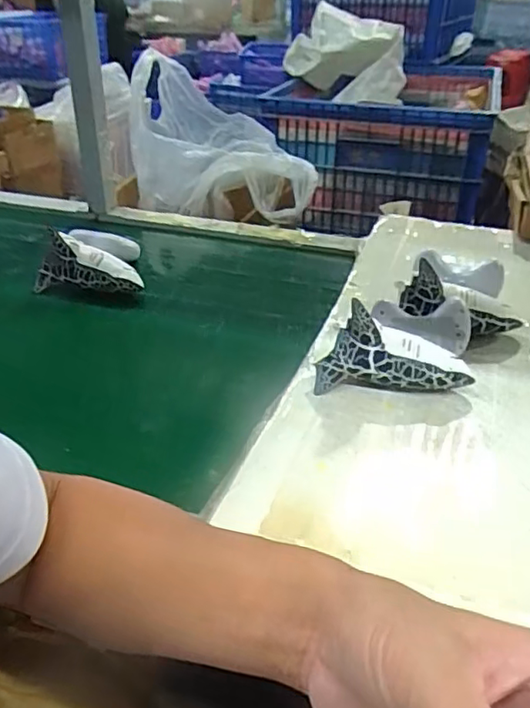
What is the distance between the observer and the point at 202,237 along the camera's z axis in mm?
1102

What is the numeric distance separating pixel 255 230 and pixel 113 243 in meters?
0.27

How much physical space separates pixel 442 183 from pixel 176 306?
1.08 meters

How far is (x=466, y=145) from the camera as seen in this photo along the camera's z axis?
157.8 centimetres

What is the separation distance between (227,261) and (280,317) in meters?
0.22

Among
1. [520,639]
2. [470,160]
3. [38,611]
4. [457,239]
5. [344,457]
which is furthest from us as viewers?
[470,160]

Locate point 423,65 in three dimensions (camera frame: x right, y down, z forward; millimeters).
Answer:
(658, -1199, 2478)

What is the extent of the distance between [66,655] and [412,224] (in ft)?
2.96

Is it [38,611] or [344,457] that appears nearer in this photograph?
[38,611]

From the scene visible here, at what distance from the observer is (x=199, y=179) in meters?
1.26

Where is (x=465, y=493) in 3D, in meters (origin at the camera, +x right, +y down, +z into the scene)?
(0.180, 0.125, 0.539)

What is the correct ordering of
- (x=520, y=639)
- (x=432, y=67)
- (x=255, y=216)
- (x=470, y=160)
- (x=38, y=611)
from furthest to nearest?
(x=432, y=67), (x=470, y=160), (x=255, y=216), (x=38, y=611), (x=520, y=639)

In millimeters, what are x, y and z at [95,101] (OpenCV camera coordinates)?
(-302, -451, 1062)

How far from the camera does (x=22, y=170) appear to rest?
2645mm

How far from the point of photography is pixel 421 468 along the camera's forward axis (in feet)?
1.86

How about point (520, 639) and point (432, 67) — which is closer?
point (520, 639)

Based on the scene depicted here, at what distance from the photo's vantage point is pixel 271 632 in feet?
0.94

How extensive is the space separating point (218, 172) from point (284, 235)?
25.3 centimetres

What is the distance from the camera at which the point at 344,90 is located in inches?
81.55

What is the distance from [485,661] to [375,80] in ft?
6.59

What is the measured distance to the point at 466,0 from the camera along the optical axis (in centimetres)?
224.5

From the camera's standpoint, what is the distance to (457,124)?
154.5cm
